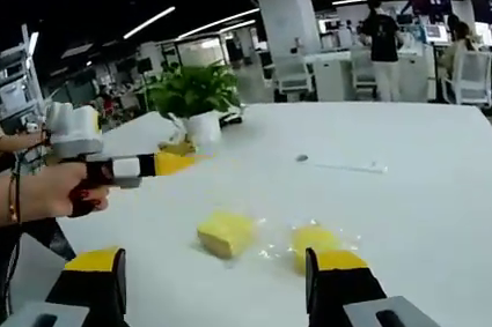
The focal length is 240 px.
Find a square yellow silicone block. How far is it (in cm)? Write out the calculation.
Location: (225, 233)
Endpoints: (207, 250), (244, 216)
Size in the image = √((244 − 207)² + (250 − 216)²) = 50 px
True size ≈ 9.5 cm
Distance = focal length × true size / size in the image = 240 × 9.5 / 50 = 45.6 cm
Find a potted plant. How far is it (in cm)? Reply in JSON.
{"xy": [191, 95], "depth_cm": 86.6}
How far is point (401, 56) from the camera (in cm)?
212.0
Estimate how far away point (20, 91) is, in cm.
179.5
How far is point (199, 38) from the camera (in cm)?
591.1
